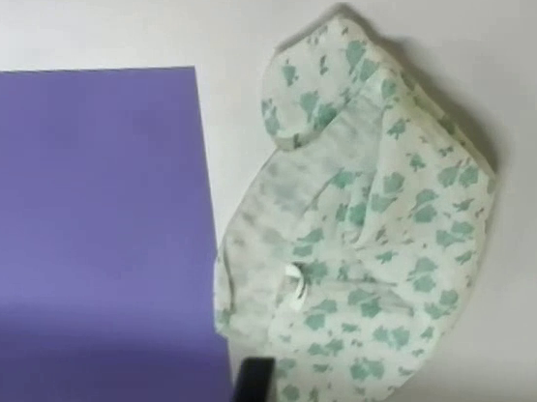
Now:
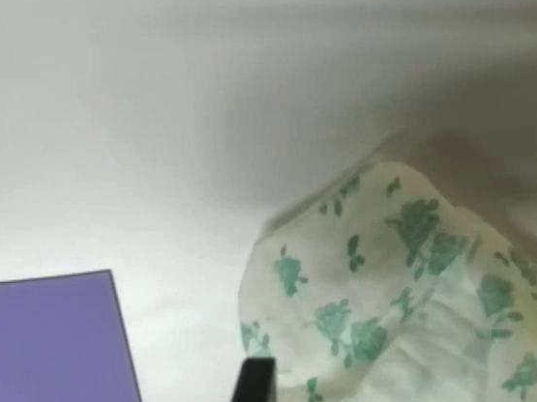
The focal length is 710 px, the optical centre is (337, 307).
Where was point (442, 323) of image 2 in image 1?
[364, 106]
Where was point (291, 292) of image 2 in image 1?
[289, 84]
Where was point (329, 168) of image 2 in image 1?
[312, 20]
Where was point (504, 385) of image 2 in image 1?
[389, 131]
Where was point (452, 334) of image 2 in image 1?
[368, 112]
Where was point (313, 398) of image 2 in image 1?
[296, 144]
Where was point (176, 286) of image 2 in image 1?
[227, 78]
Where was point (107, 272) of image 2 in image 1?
[192, 68]
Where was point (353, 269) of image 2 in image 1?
[322, 74]
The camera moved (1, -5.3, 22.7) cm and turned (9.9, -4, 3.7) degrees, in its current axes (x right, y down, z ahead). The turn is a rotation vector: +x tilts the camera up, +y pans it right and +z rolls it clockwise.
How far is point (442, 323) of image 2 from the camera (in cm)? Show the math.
Same point in image 1: (364, 106)
Lens distortion: small
Corrected for the turn = (364, 106) rotated by (-9.9, 4, -3.7) degrees = (403, 230)
Disparity in y = 230 - 323 = -93 px
Pixels from centre = 230 - 307 = -77 px
Depth = (focal length * move down - pixels from centre * move ahead) / disparity = (710 * (-5.3) - (-77) * 22.7) / (-93) = (-3763 - (-1747.9)) / (-93) = -2015.1 / (-93) = 21.7 cm
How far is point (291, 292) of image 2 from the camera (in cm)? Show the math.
Same point in image 1: (289, 84)
Lens distortion: small
Corrected for the turn = (289, 84) rotated by (-9.9, 4, -3.7) degrees = (330, 215)
Disparity in y = 215 - 292 = -77 px
Pixels from centre = 215 - 307 = -92 px
Depth = (focal length * move down - pixels from centre * move ahead) / disparity = (710 * (-5.3) - (-92) * 22.7) / (-77) = (-3763 - (-2088.4)) / (-77) = -1674.6 / (-77) = 21.7 cm
